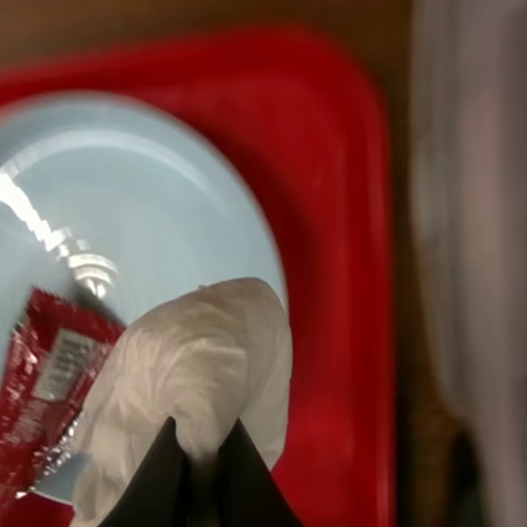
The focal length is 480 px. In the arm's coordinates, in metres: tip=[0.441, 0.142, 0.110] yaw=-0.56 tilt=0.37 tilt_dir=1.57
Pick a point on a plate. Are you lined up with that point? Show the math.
Plate: pixel (87, 198)
Spot straight below the gripper: (257, 311)
Offset right in the image ≈ -0.080 m
Offset up in the image ≈ 0.049 m
Image right, in the arm's axes = (cos(yaw), sin(yaw)) = (cos(-0.56), sin(-0.56)) = (0.847, -0.531)
Image up, in the arm's axes = (-sin(yaw), cos(yaw)) = (0.531, 0.847)
Move = offset right × image right + offset up × image up = -0.080 × (0.847, -0.531) + 0.049 × (0.531, 0.847) = (-0.042, 0.084) m
Target = tip + move = (0.441, 0.142) + (-0.042, 0.084) = (0.399, 0.226) m
Length of the move = √((-0.042)² + 0.084²) = 0.094 m
Lined up (within 0.02 m)? 0.094 ≥ 0.02, so no
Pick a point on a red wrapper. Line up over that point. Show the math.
Red wrapper: pixel (65, 335)
Spot straight below the gripper: (257, 311)
Offset right in the image ≈ -0.086 m
Offset up in the image ≈ -0.012 m
Image right, in the arm's axes = (cos(yaw), sin(yaw)) = (cos(-0.56), sin(-0.56)) = (0.847, -0.531)
Image up, in the arm's axes = (-sin(yaw), cos(yaw)) = (0.531, 0.847)
Move = offset right × image right + offset up × image up = -0.086 × (0.847, -0.531) + (-0.012) × (0.531, 0.847) = (-0.079, 0.036) m
Target = tip + move = (0.441, 0.142) + (-0.079, 0.036) = (0.362, 0.178) m
Length of the move = √((-0.079)² + 0.036²) = 0.087 m
Lined up already (within 0.02 m)? 0.087 ≥ 0.02, so no
